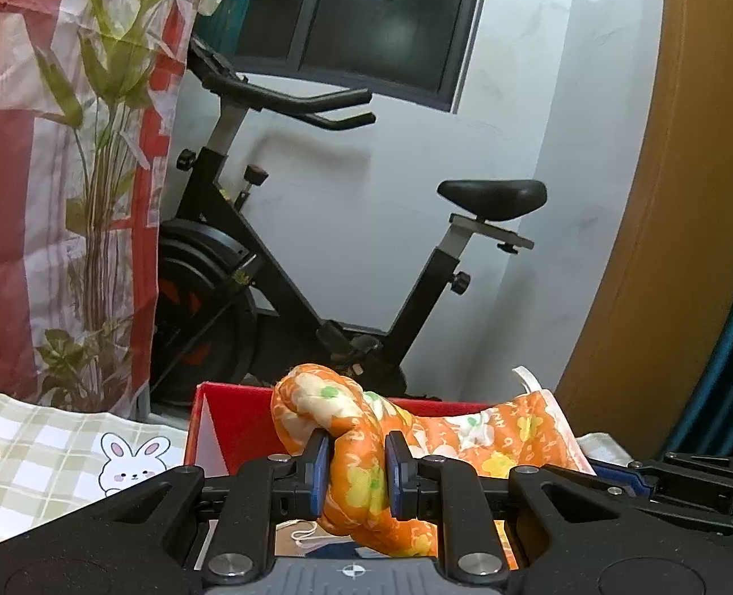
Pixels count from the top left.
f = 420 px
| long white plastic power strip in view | no |
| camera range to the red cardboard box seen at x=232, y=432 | 11.5 inches |
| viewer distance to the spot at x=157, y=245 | 32.7 inches |
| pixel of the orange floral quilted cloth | x=363, y=466 |
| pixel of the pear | not in view |
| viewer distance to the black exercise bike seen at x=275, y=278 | 38.5 inches |
